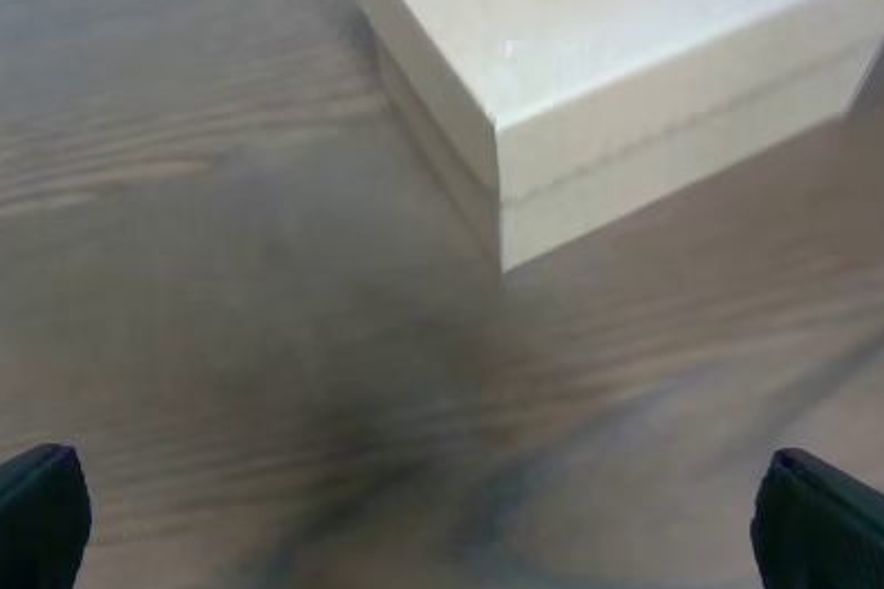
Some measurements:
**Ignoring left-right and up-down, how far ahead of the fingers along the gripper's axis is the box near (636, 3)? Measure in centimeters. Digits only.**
20

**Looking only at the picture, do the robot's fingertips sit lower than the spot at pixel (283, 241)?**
yes

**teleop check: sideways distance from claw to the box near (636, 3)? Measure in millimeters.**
right 80

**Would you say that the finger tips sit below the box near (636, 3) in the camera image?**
yes

